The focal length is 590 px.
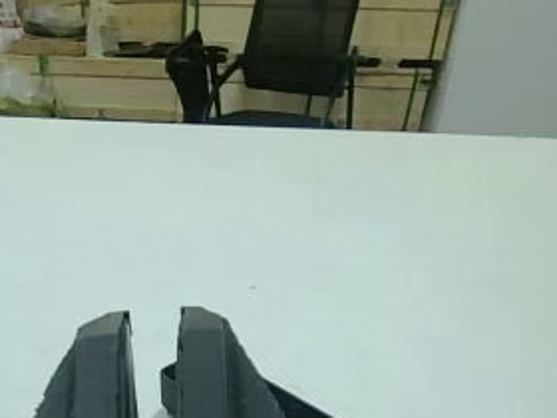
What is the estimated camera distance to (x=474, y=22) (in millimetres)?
2643

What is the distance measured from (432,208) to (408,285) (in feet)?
0.466

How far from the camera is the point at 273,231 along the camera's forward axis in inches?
15.37

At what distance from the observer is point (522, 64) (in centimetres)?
256.4

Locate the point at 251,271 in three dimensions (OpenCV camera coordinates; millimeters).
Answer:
(-14, 34, 330)

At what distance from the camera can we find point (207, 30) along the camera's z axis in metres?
2.838

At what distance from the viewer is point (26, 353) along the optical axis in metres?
0.227

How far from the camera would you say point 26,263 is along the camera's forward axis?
311 mm

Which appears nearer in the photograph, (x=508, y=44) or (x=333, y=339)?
(x=333, y=339)

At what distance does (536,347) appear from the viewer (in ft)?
0.916

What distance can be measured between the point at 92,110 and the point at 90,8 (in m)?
0.434

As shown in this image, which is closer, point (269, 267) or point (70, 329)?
point (70, 329)

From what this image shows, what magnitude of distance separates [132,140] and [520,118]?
2263 millimetres

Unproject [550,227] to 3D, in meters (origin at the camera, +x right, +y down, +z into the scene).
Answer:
(0.176, 0.016, 0.439)

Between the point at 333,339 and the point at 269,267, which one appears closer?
the point at 333,339

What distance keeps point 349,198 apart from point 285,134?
206mm

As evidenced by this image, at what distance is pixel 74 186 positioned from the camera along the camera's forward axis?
45.0cm

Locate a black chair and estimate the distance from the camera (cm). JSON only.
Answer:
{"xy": [297, 38], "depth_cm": 251.6}
